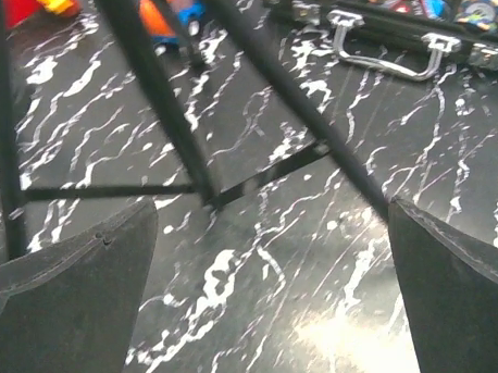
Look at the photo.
1. The plastic toy car @ column 189, row 10: how far in front of the fingers, along the direction the hand points? Answer in a sentence.
In the gripper's forward direction, the gap from the tips to the plastic toy car @ column 189, row 10 measures 33.7 cm.
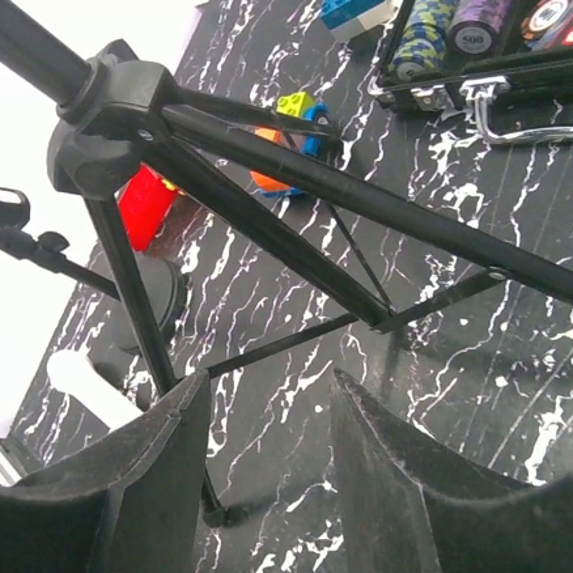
2. The tripod: how far in front of the fingers, along the direction the hand points? Answer in a sentence.
In the gripper's forward direction, the gap from the tips to the tripod measures 8.4 cm.
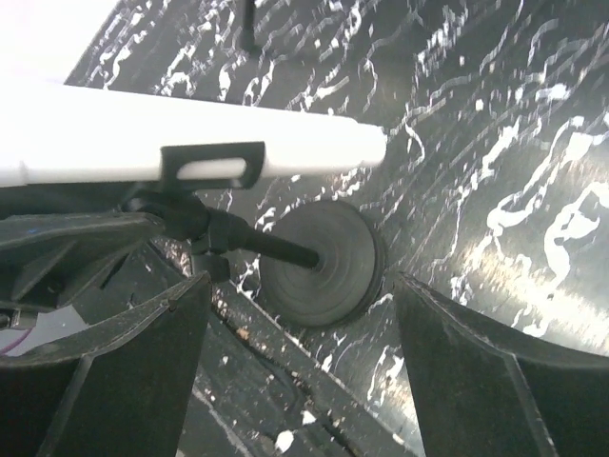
3. The white microphone: how far in front of the fingers, along the direction the hand points? Answer in a sentence.
In the gripper's forward direction, the gap from the tips to the white microphone measures 2.2 cm.
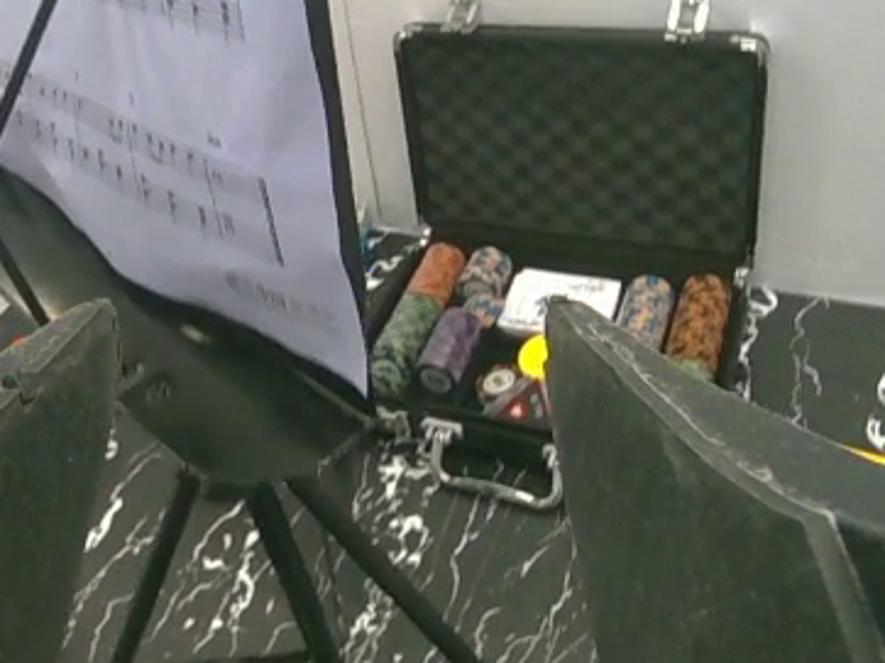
4. The stand leg @ column 372, row 561: how far in front of the fingers, along the direction the hand points? Answer in a sentence.
In the gripper's forward direction, the gap from the tips to the stand leg @ column 372, row 561 measures 9.0 cm.
